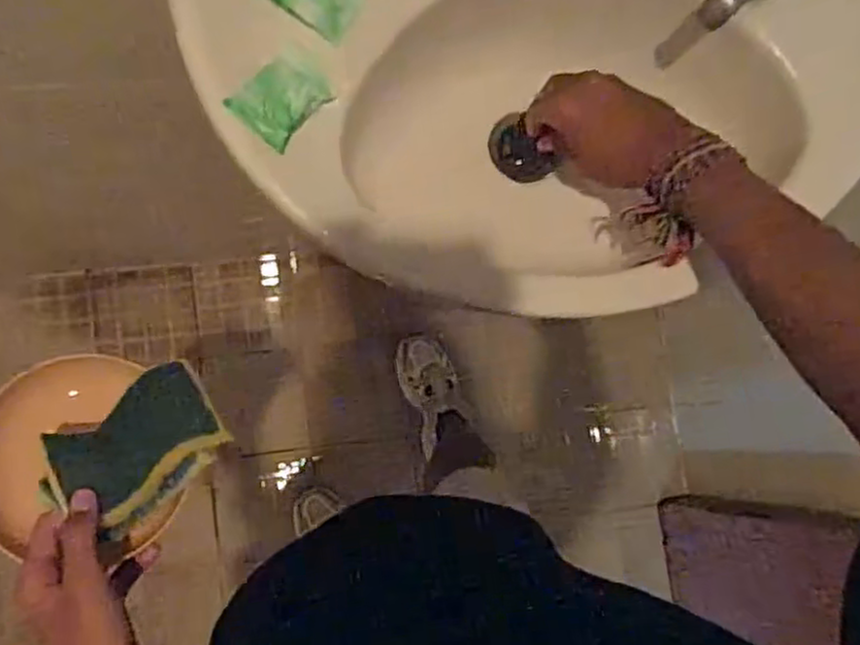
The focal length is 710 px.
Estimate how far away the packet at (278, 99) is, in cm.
44.9
